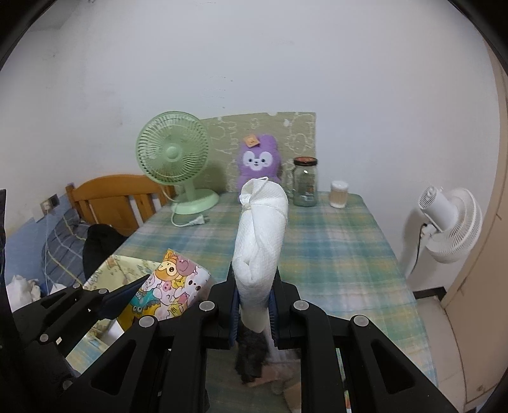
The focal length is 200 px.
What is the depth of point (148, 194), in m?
0.80
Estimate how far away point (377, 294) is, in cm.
27.8
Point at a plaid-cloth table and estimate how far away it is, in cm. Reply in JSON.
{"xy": [337, 241], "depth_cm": 42.4}
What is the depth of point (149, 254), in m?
0.44
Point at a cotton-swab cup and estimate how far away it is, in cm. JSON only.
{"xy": [339, 194], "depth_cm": 54.2}
